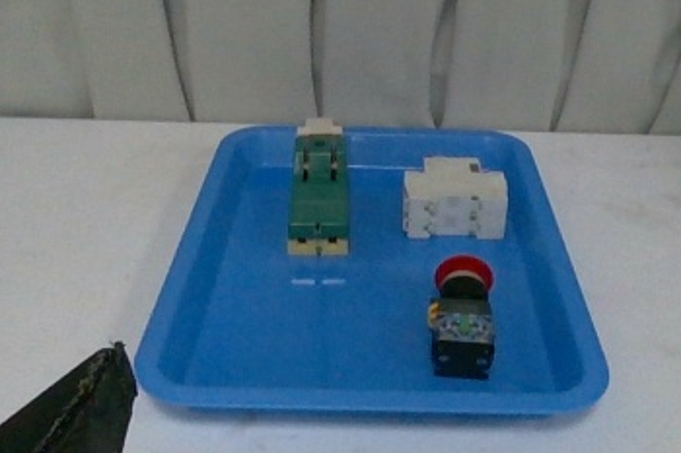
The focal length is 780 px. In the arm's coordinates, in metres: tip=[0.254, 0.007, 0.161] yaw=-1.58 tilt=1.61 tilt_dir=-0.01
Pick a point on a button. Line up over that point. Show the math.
Button: pixel (464, 321)
Going straight down, the gripper lands: below the image
Error right in the image ≈ 0.054 m
Error up in the image ≈ 0.294 m
Image right, in the arm's axes = (cos(yaw), sin(yaw)) = (cos(-1.58), sin(-1.58)) = (-0.009, -1.000)
Image up, in the arm's axes = (-sin(yaw), cos(yaw)) = (1.000, -0.009)
Move = error right · image right + error up · image up = 0.054 · (-0.009, -1.000) + 0.294 · (1.000, -0.009) = (0.294, -0.057) m
Target = tip + move = (0.254, 0.007) + (0.294, -0.057) = (0.548, -0.050) m
Length of the move = √(0.294² + (-0.057)²) = 0.299 m
Lined up before the move (within 0.02 m)? 0.299 ≥ 0.02, so no
